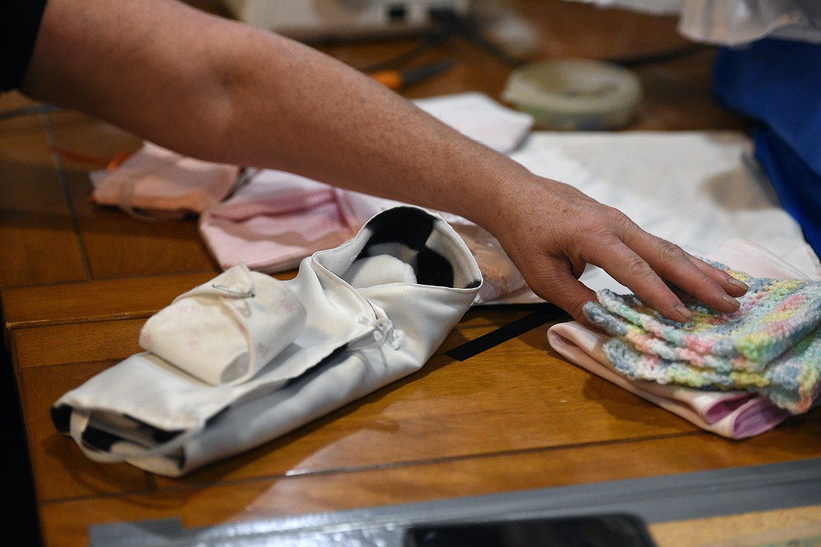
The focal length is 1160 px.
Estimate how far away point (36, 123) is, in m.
1.124
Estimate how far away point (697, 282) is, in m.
0.716
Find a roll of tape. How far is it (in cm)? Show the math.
Position in the image: (574, 93)
Edge pixels: (505, 90), (640, 97)
Apparent size = √((640 − 505)² + (97 − 90)²) = 135 px
Actual size ≈ 13.6 cm
Distance = focal length × actual size ÷ apparent size = 1160 × 13.6 ÷ 135 = 116.9 cm
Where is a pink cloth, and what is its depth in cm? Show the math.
Position in the image: (276, 223)
Edge pixels: (201, 235), (351, 210)
Apparent size = √((351 − 201)² + (235 − 210)²) = 152 px
Actual size ≈ 12.0 cm
Distance = focal length × actual size ÷ apparent size = 1160 × 12.0 ÷ 152 = 91.6 cm
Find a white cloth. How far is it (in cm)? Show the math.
Position in the image: (301, 371)
Edge pixels: (88, 456), (476, 262)
Apparent size = √((476 − 88)² + (456 − 262)²) = 434 px
Actual size ≈ 25.7 cm
Distance = focal length × actual size ÷ apparent size = 1160 × 25.7 ÷ 434 = 68.7 cm
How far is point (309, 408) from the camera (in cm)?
68.0
